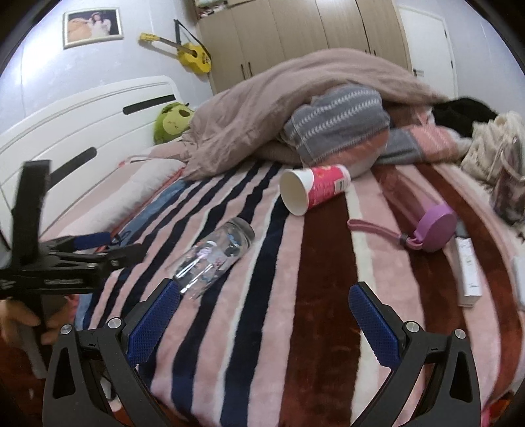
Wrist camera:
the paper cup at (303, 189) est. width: 6.3 cm
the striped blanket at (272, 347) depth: 18.5 cm
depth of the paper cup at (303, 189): 30.7 cm
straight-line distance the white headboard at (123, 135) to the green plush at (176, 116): 36.2 cm
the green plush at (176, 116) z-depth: 103.6 cm
